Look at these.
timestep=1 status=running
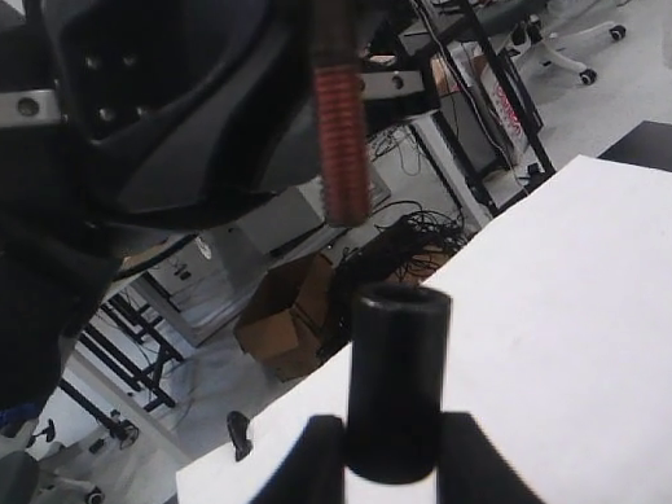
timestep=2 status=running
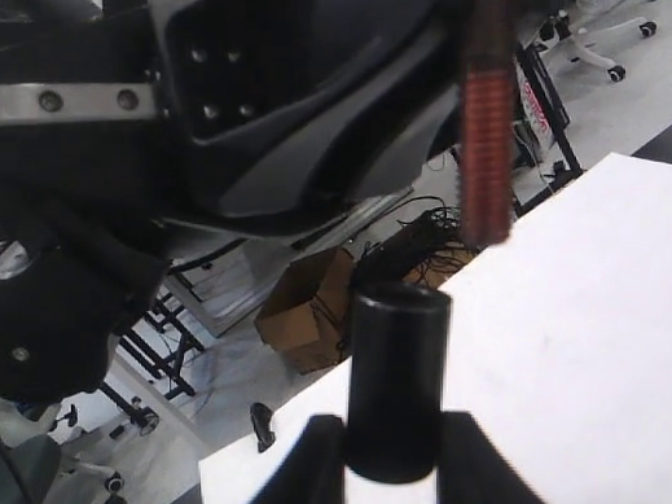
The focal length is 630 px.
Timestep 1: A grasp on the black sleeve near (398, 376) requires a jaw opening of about 0.017 m.
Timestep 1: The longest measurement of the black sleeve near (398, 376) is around 0.035 m.
